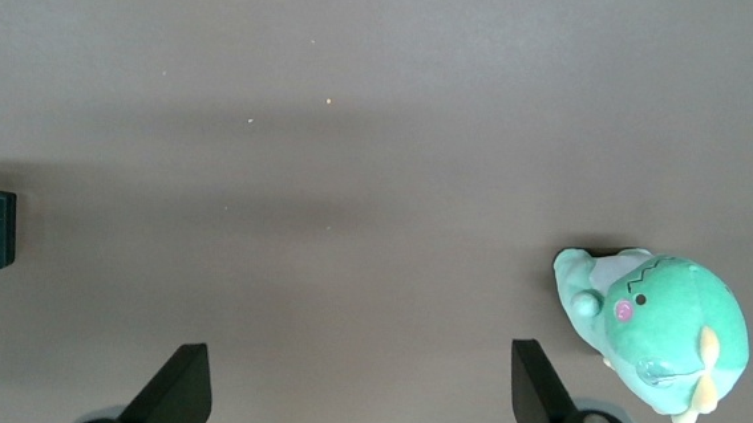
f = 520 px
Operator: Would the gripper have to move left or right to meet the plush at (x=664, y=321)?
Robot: I'd say right.
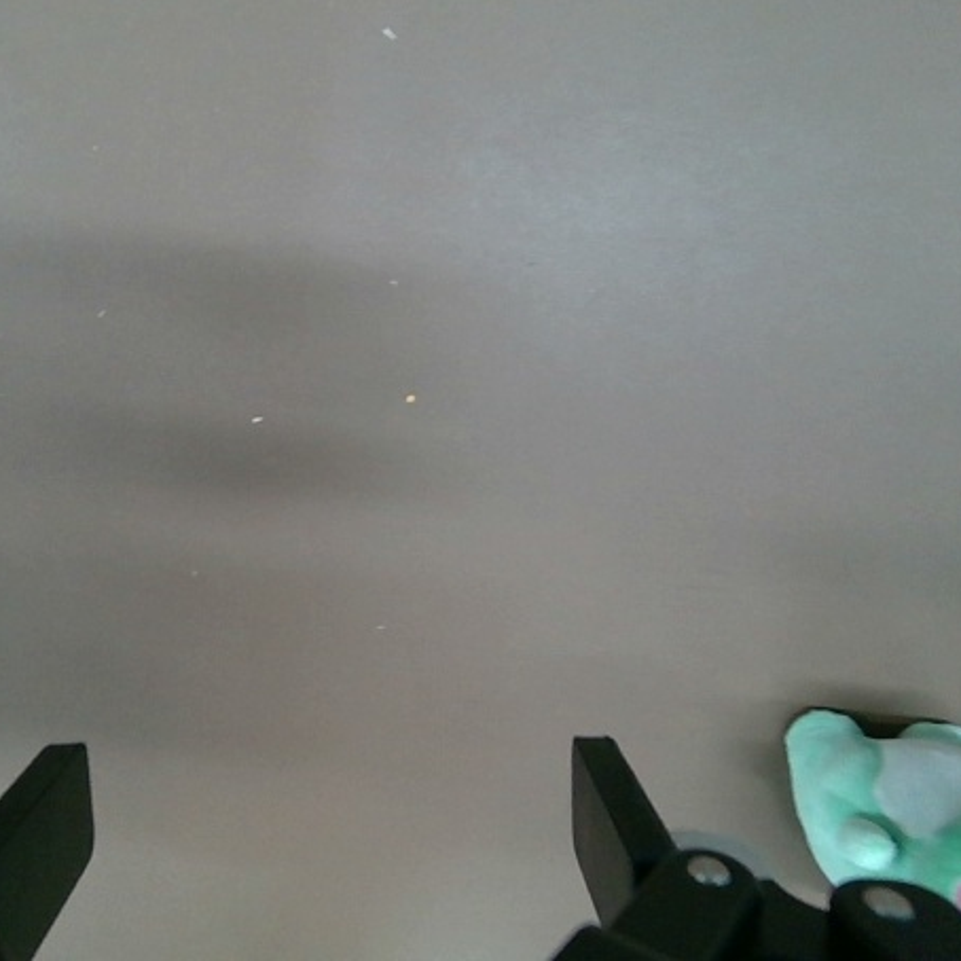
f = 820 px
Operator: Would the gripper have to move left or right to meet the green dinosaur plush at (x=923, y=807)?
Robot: I'd say right.
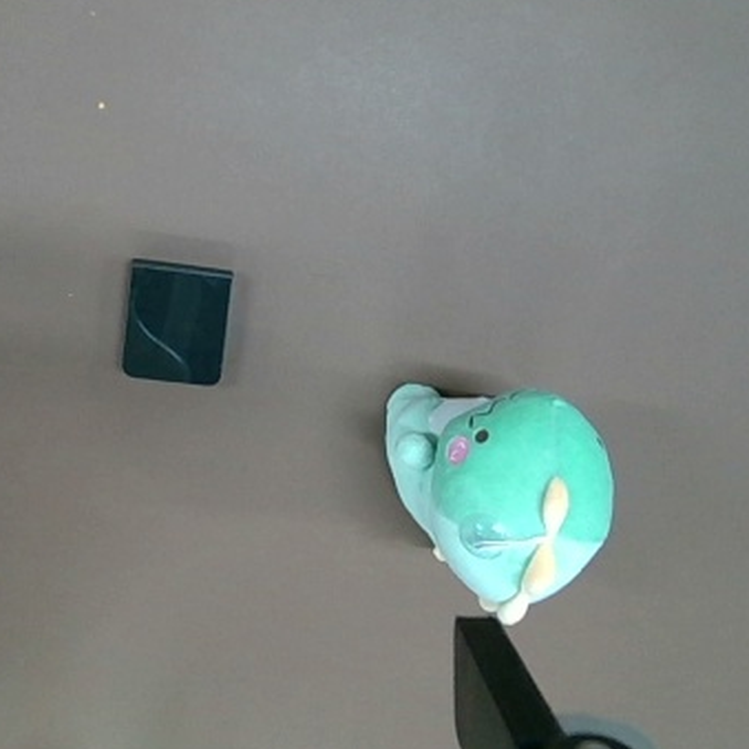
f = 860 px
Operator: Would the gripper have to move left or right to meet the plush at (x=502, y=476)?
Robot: I'd say right.
